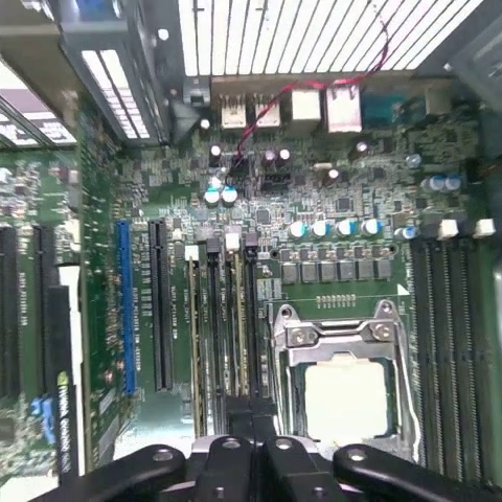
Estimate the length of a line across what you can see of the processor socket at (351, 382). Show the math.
Real size: about 7.3 cm
Endpoints: (275, 385), (409, 380)
Size in the image = sqrt((409 - 275)^2 + (385 - 380)^2) = 134 px
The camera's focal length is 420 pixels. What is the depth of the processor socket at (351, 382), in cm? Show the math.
Distance = focal length * real size / size in the image = 420 * 7.3 / 134 = 22.9 cm
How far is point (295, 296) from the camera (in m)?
0.23
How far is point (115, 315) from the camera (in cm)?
19.6
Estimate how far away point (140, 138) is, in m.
0.22
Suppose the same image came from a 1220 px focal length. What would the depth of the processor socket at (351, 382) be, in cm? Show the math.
Distance = focal length * real size / size in the image = 1220 * 7.3 / 134 = 66.5 cm
